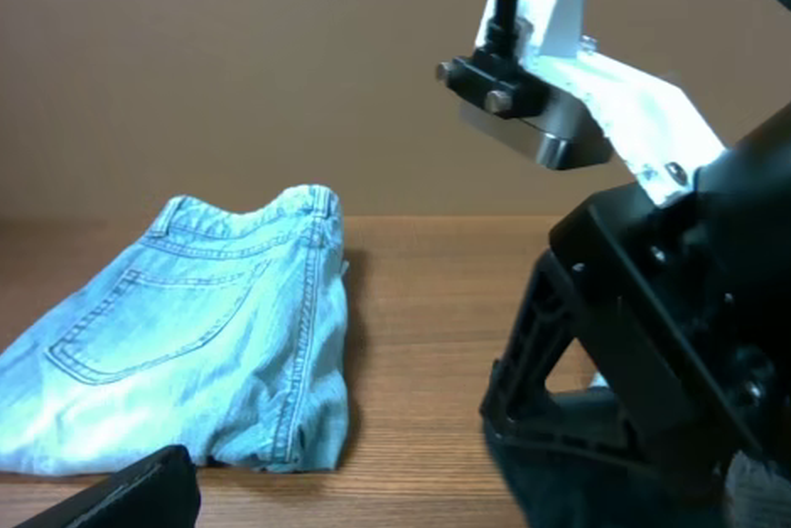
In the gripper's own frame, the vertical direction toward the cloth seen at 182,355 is down.
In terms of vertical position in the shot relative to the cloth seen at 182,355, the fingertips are further down.
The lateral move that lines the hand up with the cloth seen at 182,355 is 18 centimeters to the left.
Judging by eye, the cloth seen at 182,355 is 34 centimeters from the camera.
